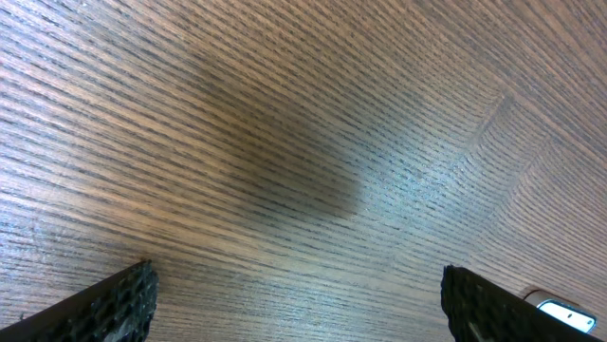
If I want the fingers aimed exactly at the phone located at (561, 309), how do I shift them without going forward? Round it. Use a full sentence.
Aiming the tool tip at the phone located at (561, 309) without moving forward requires 6 inches right and 3 inches down.
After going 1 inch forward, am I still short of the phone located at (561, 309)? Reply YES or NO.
YES
